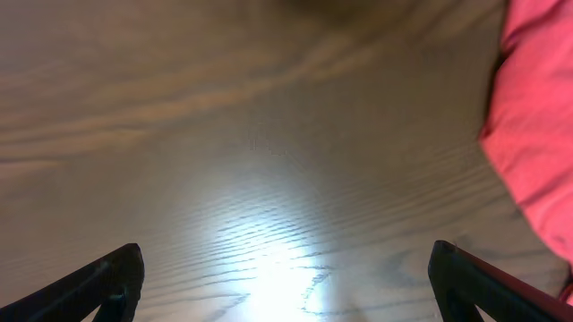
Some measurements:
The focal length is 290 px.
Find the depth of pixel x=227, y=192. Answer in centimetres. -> 27.5
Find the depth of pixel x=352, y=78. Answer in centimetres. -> 25.6
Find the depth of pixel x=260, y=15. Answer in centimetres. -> 24.9
